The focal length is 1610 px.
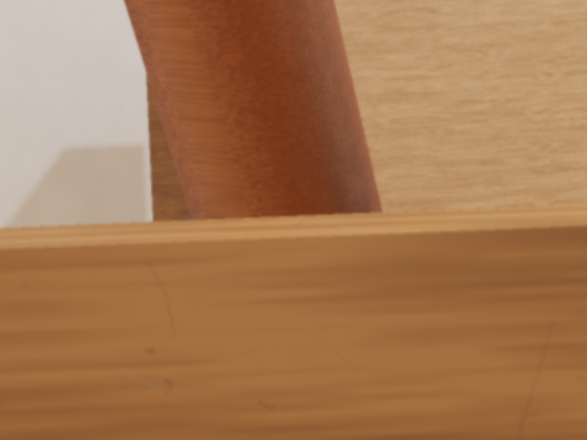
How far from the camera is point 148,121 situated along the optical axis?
2.978m

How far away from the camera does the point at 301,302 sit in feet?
1.056

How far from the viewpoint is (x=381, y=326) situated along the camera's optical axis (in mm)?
324

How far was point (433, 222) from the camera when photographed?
0.329m

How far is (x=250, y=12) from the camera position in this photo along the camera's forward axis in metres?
0.539

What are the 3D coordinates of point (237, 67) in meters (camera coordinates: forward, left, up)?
(0.549, 0.019, 0.052)

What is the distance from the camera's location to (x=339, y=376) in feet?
1.069

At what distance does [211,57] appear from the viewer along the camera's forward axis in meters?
0.547

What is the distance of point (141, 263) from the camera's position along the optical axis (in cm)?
31.8

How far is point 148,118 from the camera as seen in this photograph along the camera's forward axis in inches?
117.21
